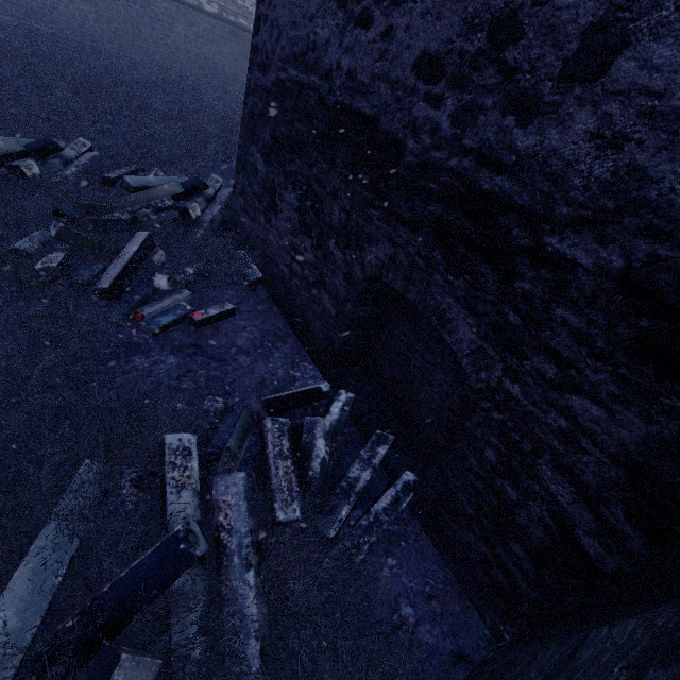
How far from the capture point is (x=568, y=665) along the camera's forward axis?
4.72 feet

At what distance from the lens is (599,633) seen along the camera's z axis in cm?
152

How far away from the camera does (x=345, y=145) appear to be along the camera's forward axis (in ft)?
9.68

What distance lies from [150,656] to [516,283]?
2468 mm

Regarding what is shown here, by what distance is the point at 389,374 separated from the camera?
11.4 ft

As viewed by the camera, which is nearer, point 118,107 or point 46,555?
point 46,555

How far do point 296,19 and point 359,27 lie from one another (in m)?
1.19

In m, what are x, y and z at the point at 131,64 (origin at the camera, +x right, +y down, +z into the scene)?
(-7.78, -10.27, 12.66)

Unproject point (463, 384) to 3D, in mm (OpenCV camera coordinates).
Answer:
(995, 355, 2734)

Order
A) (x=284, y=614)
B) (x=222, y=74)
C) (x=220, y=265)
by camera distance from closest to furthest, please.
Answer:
(x=284, y=614) < (x=220, y=265) < (x=222, y=74)

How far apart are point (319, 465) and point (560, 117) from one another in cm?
259

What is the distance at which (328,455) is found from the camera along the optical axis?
279 cm

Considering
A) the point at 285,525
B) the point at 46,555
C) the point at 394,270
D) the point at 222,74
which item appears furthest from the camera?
the point at 222,74

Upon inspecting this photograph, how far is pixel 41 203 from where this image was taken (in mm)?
4129

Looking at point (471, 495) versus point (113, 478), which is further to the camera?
point (471, 495)

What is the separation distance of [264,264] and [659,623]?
461cm

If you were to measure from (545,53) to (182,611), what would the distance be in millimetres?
3281

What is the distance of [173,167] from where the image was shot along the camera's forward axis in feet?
20.7

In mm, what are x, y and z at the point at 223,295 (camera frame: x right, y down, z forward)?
(-1494, -566, 4367)

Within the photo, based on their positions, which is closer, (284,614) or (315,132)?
(284,614)

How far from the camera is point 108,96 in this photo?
8109mm

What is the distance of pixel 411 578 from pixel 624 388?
1.95 meters

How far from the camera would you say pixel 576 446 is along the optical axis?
5.81 ft
